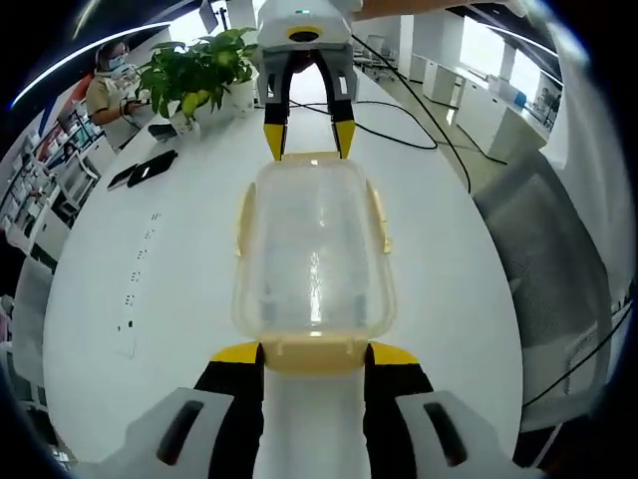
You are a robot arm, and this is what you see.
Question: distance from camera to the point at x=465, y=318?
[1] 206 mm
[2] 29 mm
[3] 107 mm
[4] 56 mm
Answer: 1

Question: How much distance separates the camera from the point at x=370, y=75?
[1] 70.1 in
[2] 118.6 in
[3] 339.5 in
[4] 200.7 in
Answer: 2

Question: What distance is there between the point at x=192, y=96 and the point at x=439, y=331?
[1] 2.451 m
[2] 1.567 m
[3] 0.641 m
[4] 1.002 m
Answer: 3

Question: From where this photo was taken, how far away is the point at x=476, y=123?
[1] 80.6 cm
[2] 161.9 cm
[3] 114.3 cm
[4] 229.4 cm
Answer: 2

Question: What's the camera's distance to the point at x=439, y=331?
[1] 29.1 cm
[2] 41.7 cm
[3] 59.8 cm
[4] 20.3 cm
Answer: 4

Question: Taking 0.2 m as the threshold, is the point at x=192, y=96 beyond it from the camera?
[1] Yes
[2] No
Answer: 1

